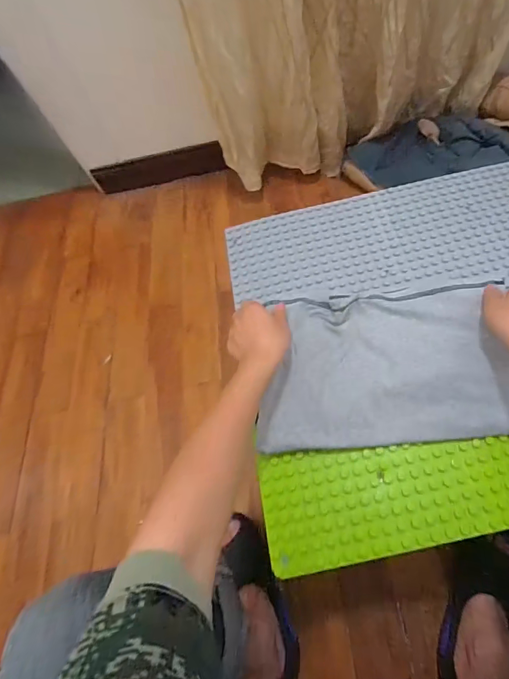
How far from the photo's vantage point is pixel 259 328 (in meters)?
0.47

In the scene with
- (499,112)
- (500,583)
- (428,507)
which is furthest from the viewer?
(499,112)

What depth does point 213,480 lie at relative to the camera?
338 mm

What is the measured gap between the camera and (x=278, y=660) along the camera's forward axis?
1.987ft

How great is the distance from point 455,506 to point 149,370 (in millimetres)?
681

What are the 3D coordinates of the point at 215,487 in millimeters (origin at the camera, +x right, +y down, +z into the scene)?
(-30, 121, 338)

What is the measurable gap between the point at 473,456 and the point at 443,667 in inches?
15.65

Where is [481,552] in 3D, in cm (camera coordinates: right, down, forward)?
(37.9, 35.0, 63.5)

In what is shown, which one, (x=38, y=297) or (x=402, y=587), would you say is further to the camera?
(x=38, y=297)

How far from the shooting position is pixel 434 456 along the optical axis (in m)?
0.45

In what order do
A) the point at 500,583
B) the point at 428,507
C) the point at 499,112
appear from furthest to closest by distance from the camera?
the point at 499,112
the point at 500,583
the point at 428,507

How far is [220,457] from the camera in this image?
1.151ft

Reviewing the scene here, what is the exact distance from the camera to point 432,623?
629mm

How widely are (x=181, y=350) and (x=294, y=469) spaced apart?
0.51m

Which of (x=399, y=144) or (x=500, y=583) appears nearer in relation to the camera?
(x=500, y=583)

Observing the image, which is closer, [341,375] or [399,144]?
[341,375]

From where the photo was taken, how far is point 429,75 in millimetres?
886

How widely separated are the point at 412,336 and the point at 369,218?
0.746 feet

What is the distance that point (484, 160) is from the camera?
80.7 centimetres

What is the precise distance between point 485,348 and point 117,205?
1083mm

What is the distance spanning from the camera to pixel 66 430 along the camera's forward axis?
2.944 ft

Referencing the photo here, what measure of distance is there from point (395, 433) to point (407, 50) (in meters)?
0.82

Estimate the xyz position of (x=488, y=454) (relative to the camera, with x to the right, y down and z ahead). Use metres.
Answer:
(0.274, 0.132, 0.434)
